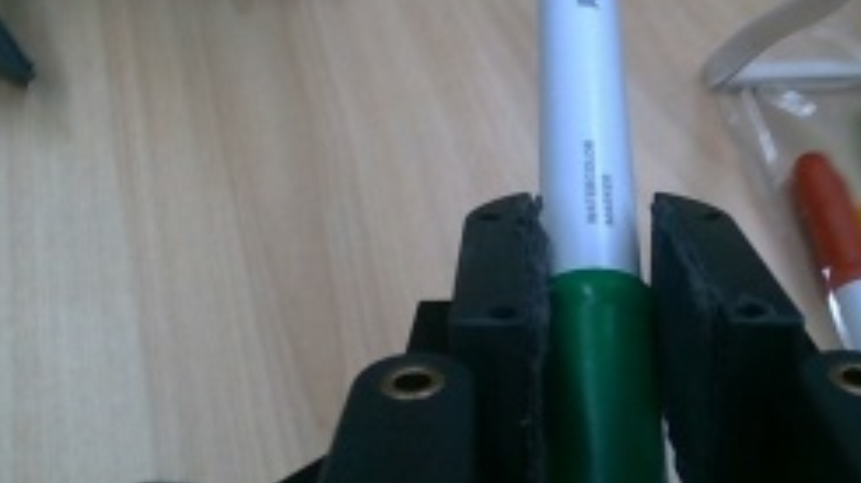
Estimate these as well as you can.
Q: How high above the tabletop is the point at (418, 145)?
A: Its height is 0.0 centimeters.
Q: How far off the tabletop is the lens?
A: The camera is at 18.4 centimeters.
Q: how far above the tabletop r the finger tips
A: The tips are 9.0 centimeters up.
